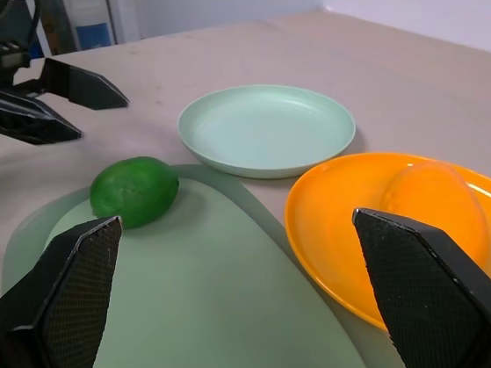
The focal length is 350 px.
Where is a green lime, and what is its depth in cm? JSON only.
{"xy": [135, 189], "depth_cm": 26.1}
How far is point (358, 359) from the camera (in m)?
0.193
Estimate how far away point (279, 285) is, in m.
0.235
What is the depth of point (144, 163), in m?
0.275
